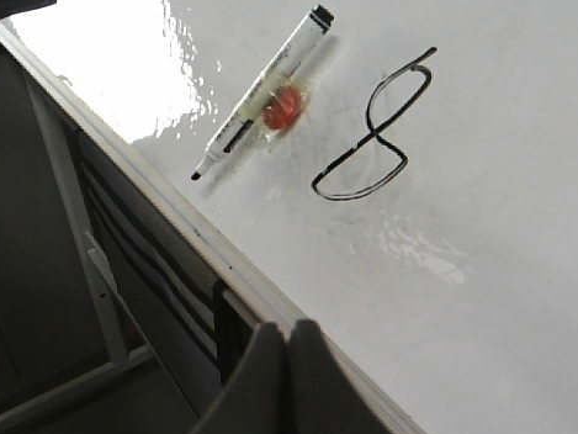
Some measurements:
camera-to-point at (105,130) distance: 54.6 cm
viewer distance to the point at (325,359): 9.5 cm
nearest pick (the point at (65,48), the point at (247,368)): The point at (247,368)
